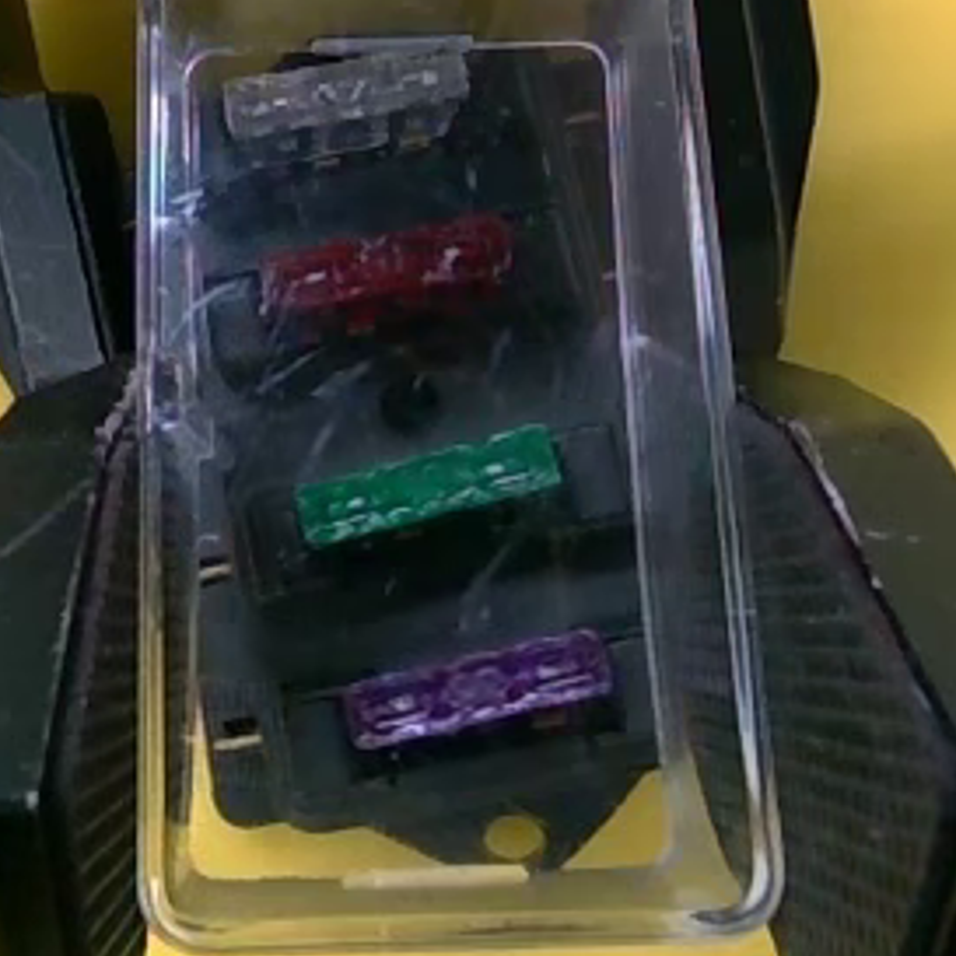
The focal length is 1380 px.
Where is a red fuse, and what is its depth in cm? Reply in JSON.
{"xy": [435, 267], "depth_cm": 9.9}
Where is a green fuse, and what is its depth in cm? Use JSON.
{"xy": [513, 463], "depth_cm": 9.4}
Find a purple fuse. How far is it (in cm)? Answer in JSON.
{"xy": [418, 705], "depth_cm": 9.3}
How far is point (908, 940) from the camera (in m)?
0.063
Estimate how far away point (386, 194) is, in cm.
10.1
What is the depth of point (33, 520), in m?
0.075
